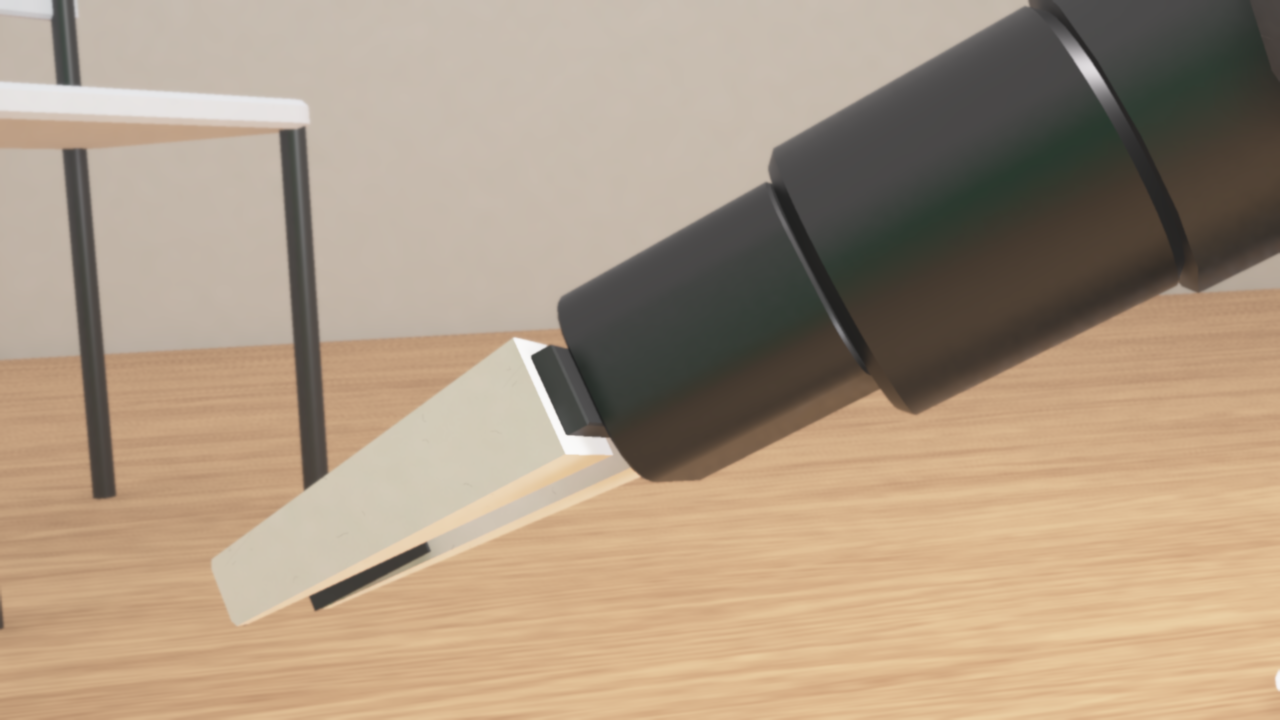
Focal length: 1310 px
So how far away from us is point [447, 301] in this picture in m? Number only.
3.58

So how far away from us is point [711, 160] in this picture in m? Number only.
3.69

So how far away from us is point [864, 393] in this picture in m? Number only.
0.31

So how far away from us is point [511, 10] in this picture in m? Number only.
3.53

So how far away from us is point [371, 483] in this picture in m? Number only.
0.30

